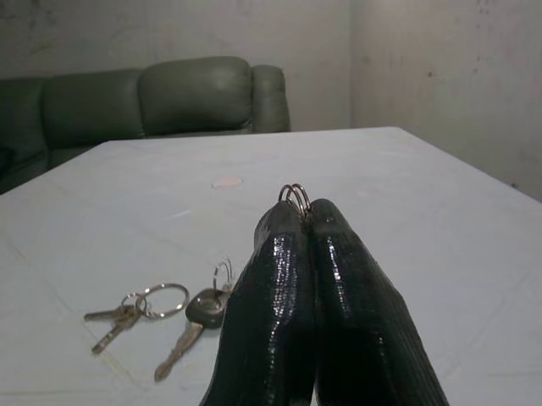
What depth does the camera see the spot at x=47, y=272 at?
32.4 centimetres
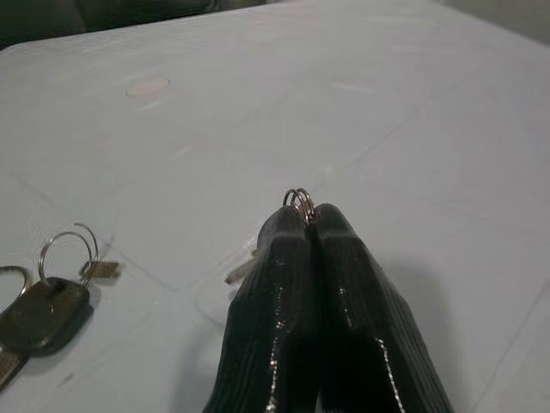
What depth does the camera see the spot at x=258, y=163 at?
23.4 centimetres
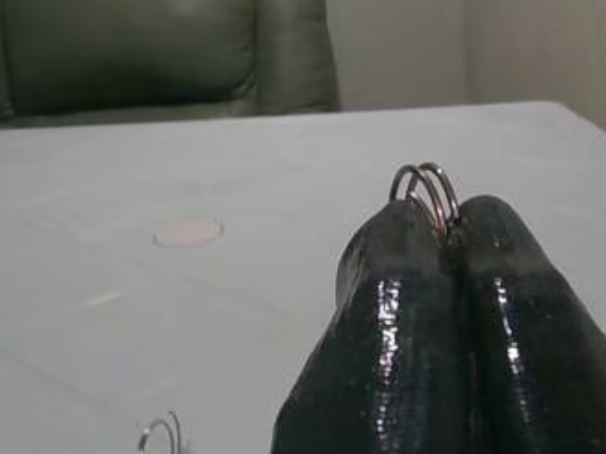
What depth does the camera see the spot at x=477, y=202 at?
9.3 centimetres
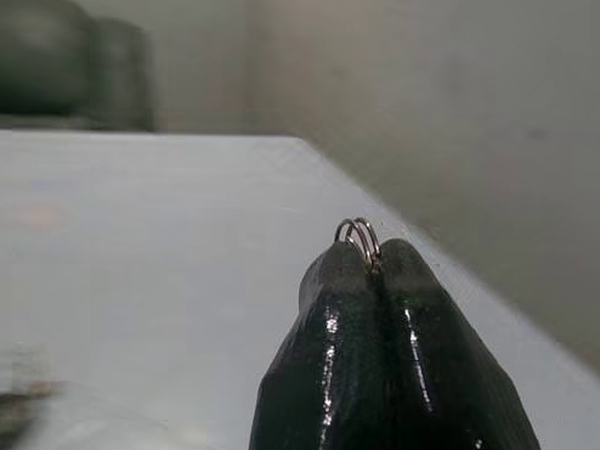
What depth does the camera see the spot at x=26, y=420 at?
24.7 centimetres
